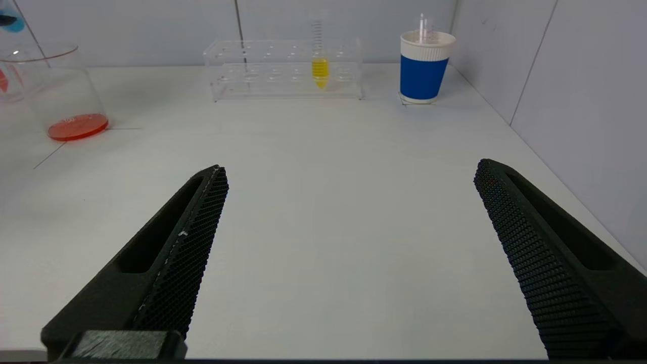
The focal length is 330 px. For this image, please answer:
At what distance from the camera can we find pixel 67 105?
0.405m

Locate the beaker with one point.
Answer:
(55, 91)

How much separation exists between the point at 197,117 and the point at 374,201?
30.1 cm

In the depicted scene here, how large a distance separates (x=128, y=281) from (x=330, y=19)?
0.637 meters

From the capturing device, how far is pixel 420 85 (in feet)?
1.578

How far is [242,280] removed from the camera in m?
0.254

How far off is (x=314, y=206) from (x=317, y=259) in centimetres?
6.6

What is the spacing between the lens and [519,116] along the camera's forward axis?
0.421 metres

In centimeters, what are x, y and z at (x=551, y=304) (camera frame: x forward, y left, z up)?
(8.1, -5.6, -2.9)

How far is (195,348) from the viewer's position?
21.2 centimetres

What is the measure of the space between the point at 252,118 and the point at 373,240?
10.95 inches

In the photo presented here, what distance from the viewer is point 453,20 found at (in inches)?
24.50

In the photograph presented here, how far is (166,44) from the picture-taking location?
640mm

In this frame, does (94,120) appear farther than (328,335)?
Yes

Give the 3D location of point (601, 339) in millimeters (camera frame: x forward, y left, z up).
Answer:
(66, -56, -31)

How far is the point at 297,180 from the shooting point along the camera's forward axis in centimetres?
35.5

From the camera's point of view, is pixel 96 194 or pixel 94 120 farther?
pixel 94 120

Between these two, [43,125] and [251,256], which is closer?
[251,256]
